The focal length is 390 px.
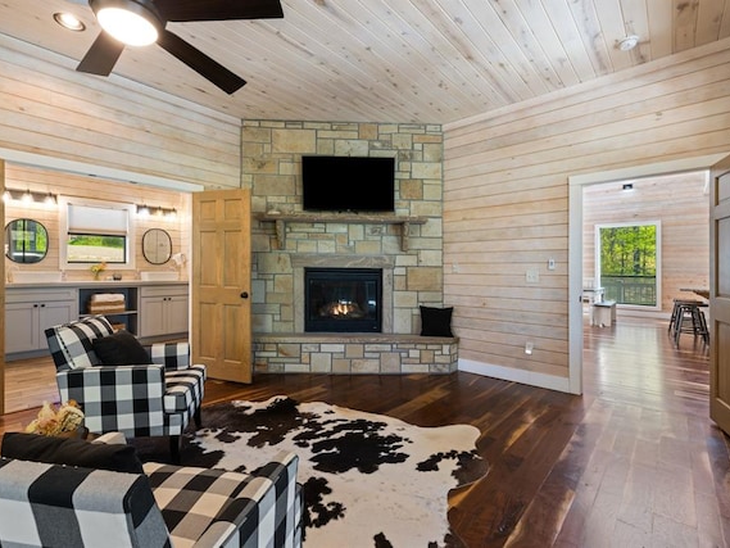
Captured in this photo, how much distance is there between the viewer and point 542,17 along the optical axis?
2830 millimetres

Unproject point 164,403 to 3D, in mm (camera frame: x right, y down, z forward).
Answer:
(-1229, 794, 2342)

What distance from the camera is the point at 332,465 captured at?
7.90ft

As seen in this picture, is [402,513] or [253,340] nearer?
[402,513]

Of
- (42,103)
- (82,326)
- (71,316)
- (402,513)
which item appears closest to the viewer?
(402,513)

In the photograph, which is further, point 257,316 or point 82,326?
point 257,316

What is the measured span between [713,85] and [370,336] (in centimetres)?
374

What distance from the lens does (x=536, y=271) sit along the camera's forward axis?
419cm

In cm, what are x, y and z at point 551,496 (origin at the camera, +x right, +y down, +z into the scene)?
(100, 120, 216)

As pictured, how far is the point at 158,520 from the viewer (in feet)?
2.48

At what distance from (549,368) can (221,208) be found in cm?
389

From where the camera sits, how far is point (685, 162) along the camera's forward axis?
3.32 m

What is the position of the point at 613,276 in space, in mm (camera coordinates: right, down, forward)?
(5996, 65, 9746)

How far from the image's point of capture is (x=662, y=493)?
7.24 ft

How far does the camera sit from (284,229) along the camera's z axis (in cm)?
462

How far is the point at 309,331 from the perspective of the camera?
476 centimetres

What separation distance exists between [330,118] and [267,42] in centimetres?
161

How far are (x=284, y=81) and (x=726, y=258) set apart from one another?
12.9 ft

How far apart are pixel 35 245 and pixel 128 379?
4.71 m

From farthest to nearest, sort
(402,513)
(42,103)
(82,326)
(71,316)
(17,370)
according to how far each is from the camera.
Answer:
(71,316) > (17,370) > (42,103) > (82,326) > (402,513)

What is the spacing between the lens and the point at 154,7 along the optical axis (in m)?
1.91

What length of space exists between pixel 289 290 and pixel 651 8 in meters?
4.02
